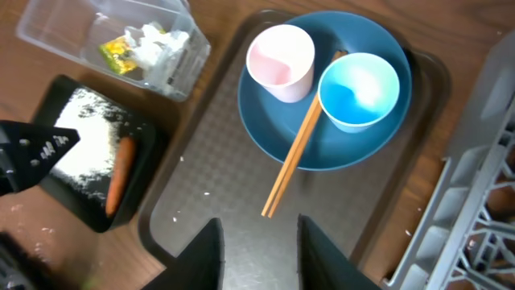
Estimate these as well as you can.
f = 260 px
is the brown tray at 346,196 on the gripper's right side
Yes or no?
Yes
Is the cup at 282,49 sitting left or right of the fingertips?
Right
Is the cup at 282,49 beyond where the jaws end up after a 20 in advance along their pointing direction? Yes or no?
No
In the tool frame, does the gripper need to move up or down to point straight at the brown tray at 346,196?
Down
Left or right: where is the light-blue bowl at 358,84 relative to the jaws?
Right
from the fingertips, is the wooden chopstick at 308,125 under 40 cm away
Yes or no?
Yes
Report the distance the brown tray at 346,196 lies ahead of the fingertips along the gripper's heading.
19.7 cm
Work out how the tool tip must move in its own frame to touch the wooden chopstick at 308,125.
6.2 cm to the right, 3.8 cm down, 22.3 cm forward
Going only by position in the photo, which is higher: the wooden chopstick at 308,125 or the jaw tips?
The wooden chopstick at 308,125
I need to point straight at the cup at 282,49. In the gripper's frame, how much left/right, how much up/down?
3.0 cm to the right, 4.5 cm up
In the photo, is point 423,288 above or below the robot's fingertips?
Below
